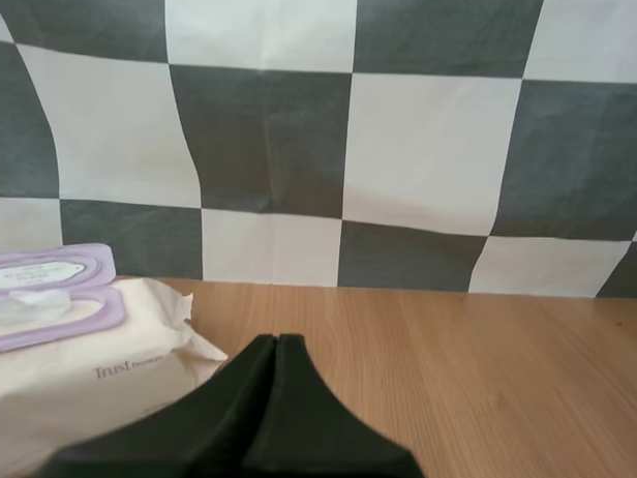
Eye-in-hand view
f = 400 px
range to the surface at (x=485, y=421): 30.5 cm
real distance the surface at (x=583, y=200) to the surface at (x=355, y=312): 26.8 cm
the surface at (x=388, y=306) distance to camera: 44.4 cm
depth at the surface at (x=555, y=212): 42.0 cm
